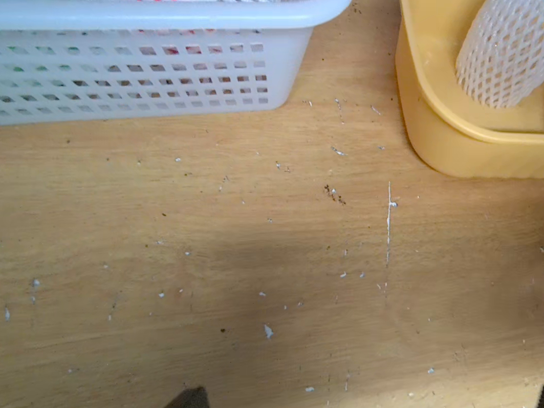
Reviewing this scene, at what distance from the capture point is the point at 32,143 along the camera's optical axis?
0.869 feet

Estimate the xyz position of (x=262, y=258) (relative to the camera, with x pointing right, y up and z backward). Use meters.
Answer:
(-0.003, -0.032, -0.222)

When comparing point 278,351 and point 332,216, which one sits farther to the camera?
point 332,216

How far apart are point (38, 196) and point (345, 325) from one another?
0.643 feet

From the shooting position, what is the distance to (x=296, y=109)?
26.9 cm

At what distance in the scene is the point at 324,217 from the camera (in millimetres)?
231

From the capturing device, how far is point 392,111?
0.265 metres

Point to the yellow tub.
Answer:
(527, 155)

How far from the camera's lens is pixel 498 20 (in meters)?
0.217

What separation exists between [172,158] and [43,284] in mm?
94

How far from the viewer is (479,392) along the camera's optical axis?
6.99 inches

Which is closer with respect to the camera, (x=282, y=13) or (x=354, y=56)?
(x=282, y=13)

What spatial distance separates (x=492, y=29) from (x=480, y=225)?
0.137 meters

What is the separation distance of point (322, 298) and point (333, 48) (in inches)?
7.85

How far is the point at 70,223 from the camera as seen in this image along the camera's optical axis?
24.0 centimetres

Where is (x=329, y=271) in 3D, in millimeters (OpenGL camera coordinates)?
(38, -40, -216)

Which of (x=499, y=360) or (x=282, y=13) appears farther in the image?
(x=499, y=360)

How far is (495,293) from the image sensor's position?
0.654 feet
